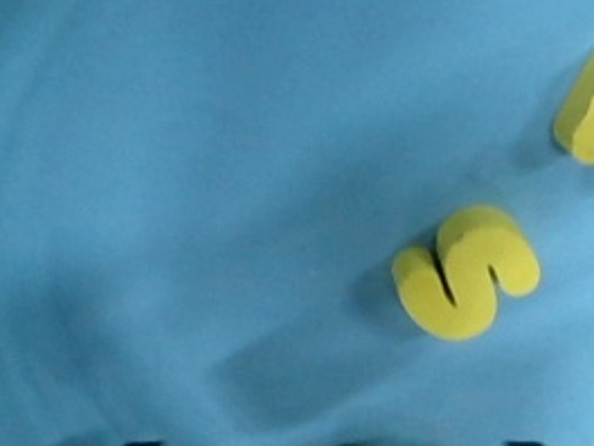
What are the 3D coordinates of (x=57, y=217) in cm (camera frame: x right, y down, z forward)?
(-3.8, -0.1, 14.4)

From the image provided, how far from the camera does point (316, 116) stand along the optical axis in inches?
5.60

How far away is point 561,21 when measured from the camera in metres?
0.137

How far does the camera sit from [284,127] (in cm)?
14.3

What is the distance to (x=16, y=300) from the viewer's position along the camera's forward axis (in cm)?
14.8

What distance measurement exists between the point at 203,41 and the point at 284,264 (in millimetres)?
43

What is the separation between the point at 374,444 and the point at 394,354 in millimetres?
23

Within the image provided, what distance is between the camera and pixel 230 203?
0.488ft

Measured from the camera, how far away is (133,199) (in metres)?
0.146

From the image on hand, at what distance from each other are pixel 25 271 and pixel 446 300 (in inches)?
2.77

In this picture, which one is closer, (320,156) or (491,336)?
(320,156)

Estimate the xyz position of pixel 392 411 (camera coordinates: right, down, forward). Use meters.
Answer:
(0.019, 0.037, 0.176)

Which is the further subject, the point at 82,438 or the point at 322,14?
the point at 82,438

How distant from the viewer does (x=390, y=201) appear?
152mm

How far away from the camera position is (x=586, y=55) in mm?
141

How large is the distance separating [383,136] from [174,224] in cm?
3.8
